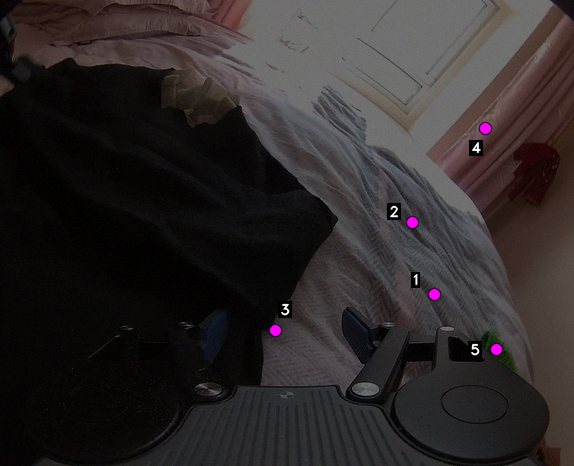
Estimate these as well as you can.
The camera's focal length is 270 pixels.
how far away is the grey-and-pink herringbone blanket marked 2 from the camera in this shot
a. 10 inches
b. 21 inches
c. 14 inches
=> c
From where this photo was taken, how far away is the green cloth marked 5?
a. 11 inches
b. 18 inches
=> a
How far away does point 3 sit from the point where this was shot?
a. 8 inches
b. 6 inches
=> b
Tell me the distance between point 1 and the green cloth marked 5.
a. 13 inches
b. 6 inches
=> b
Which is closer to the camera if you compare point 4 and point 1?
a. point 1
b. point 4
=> a
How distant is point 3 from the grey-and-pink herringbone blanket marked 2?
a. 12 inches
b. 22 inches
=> a
